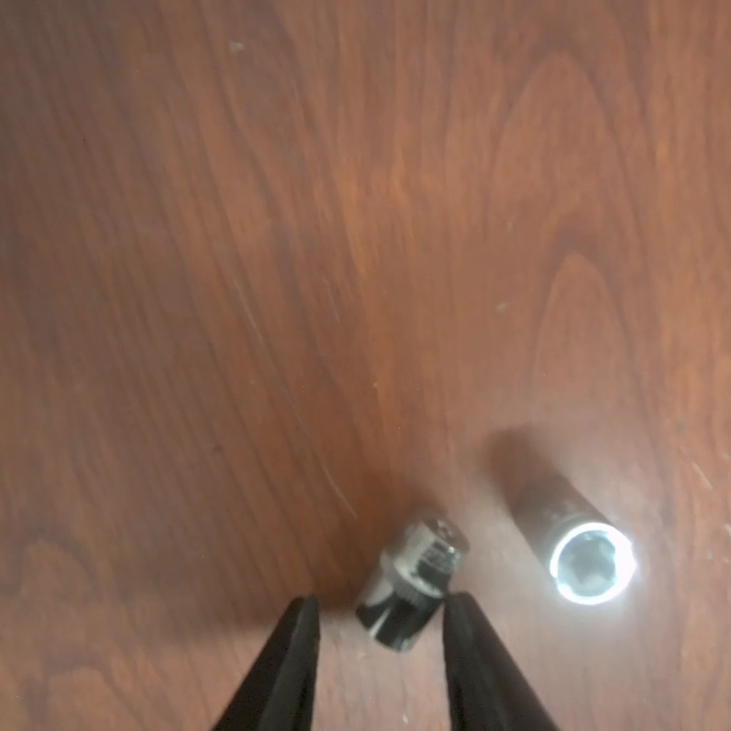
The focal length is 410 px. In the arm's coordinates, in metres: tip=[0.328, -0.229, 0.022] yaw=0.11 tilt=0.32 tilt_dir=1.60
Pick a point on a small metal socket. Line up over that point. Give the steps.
Small metal socket: pixel (403, 595)
Spot straight below the gripper: (385, 607)
Gap right in the picture ≈ 0.004 m
Gap up in the picture ≈ 0.006 m
Picture right, in the arm's axes = (cos(yaw), sin(yaw)) = (cos(0.11), sin(0.11)) = (0.994, 0.110)
Picture up, in the arm's axes = (-sin(yaw), cos(yaw)) = (-0.110, 0.994)
Move = gap right × picture right + gap up × picture up = 0.004 × (0.994, 0.110) + 0.006 × (-0.110, 0.994) = (0.003, 0.006) m
New position = tip + move = (0.328, -0.229) + (0.003, 0.006) = (0.331, -0.223) m
Length of the move = √(0.003² + 0.006²) = 0.007 m
Lined up already (within 0.02 m)? 0.007 < 0.02, so yes
